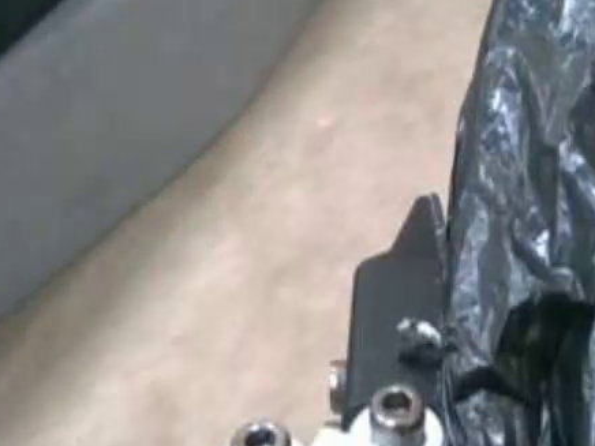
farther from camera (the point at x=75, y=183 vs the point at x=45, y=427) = The point at x=75, y=183.
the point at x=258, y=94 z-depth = 31.5 inches.
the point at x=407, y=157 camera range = 25.5 inches.
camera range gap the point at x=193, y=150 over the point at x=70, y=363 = 6.0 inches.
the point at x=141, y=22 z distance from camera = 26.7 inches.
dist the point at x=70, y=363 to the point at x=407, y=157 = 13.4 inches.
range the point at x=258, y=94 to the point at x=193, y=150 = 3.8 inches.
